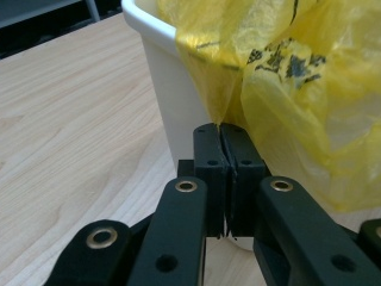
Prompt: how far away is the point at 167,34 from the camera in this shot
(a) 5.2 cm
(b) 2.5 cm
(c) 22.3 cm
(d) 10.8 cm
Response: d

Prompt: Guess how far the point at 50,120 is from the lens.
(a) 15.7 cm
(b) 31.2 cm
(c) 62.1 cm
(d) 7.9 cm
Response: b

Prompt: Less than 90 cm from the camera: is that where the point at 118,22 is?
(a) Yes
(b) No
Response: a

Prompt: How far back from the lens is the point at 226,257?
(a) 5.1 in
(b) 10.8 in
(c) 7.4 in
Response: c

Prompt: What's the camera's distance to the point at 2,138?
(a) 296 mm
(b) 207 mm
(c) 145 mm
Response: a

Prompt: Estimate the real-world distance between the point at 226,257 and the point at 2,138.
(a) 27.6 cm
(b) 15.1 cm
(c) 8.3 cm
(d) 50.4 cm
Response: a

